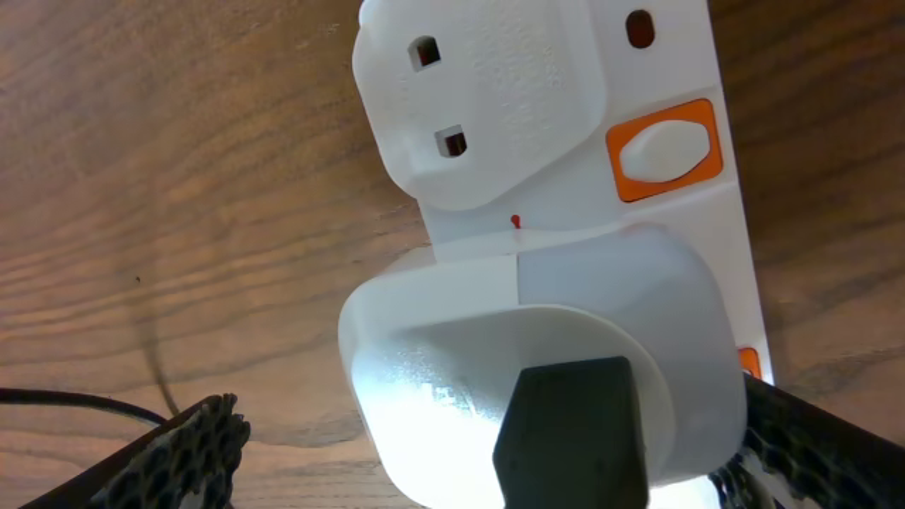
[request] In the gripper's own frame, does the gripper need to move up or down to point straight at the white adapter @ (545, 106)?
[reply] up
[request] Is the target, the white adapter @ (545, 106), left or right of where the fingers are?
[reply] right
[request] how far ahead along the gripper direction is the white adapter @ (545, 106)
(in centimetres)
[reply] 2.1 cm
